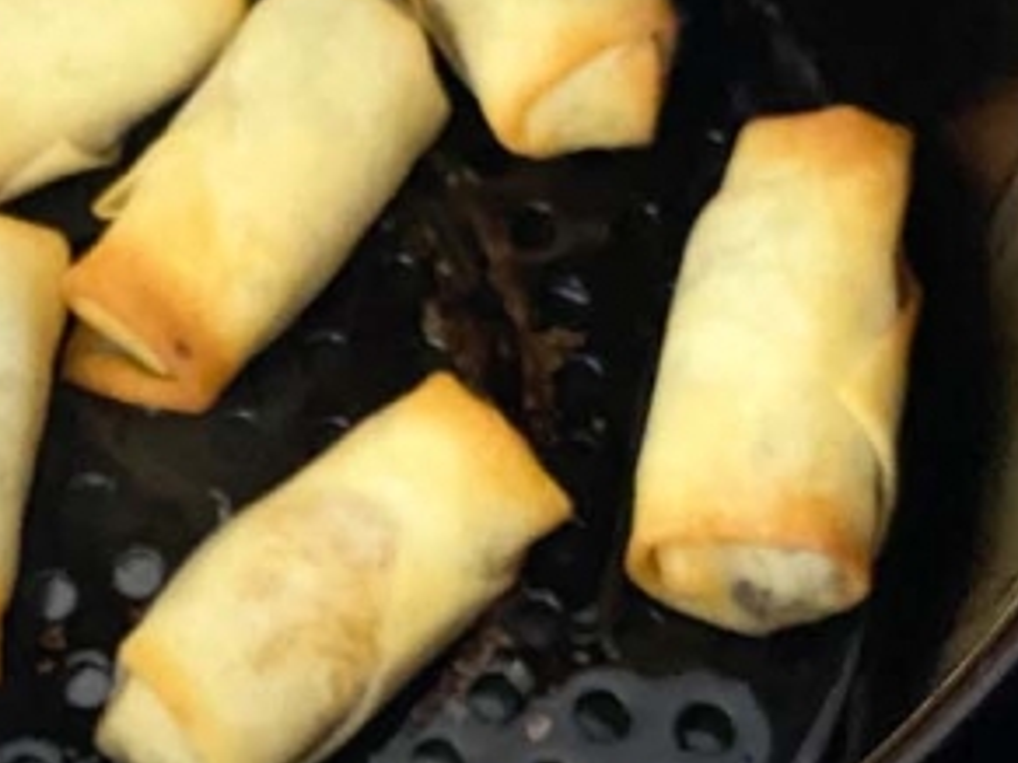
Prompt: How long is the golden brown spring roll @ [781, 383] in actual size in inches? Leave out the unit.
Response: 2.2

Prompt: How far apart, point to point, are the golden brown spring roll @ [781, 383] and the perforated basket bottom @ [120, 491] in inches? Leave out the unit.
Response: 3.1

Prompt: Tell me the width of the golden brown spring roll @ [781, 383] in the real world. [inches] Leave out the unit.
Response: 1.0

